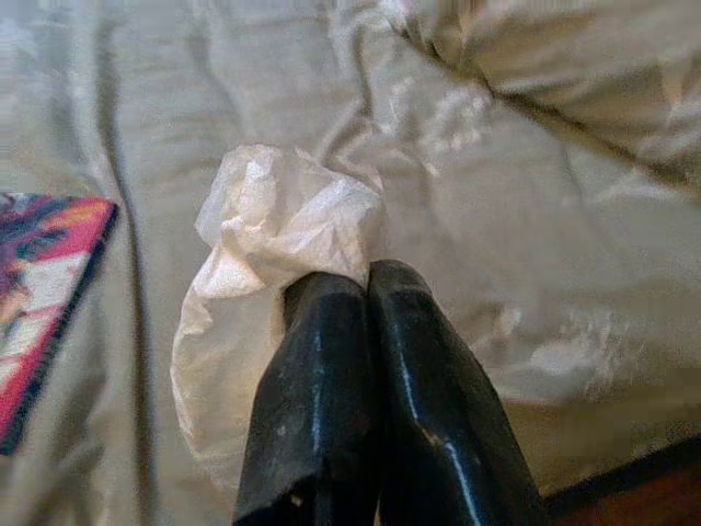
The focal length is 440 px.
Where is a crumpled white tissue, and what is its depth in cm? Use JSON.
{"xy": [279, 237], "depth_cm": 9.4}
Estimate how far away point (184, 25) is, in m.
0.49
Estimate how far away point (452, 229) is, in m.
0.35
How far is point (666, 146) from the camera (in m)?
0.34
